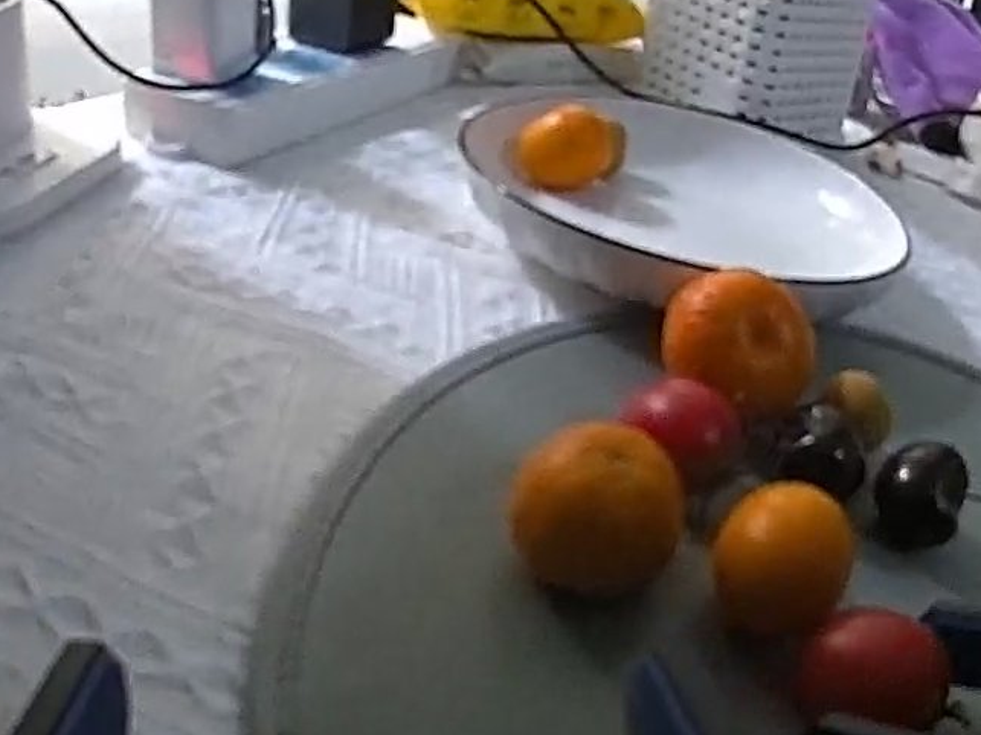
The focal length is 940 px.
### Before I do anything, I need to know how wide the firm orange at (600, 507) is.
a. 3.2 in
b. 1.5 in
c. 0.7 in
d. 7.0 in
b. 1.5 in

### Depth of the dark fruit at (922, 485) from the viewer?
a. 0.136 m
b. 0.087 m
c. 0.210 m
c. 0.210 m

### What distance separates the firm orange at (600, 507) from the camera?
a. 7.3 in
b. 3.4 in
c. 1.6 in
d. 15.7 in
a. 7.3 in

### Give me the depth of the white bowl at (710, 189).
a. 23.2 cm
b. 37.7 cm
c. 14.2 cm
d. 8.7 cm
b. 37.7 cm

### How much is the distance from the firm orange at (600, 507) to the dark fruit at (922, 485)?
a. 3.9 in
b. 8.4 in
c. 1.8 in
a. 3.9 in

